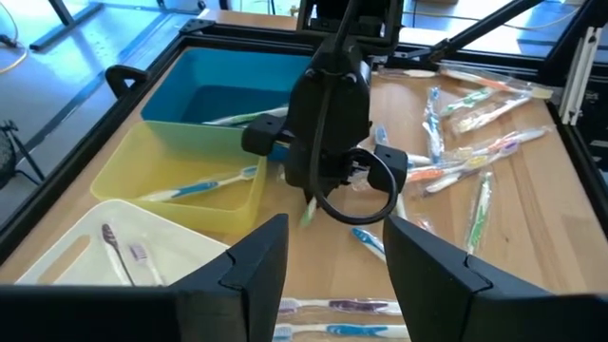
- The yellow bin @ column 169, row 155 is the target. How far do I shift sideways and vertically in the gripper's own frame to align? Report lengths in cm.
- 21.3 centimetres left, then 7.2 centimetres down
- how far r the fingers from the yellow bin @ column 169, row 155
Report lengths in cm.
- 40.4 centimetres
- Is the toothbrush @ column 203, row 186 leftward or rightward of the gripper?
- Left
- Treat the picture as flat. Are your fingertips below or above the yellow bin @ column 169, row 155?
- Below
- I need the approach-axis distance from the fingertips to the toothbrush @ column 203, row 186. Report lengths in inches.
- 11.2 inches
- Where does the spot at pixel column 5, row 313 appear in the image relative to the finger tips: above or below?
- Below
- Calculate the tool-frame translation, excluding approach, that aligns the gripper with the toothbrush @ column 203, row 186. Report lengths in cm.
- 14.9 centimetres left, then 10.1 centimetres down
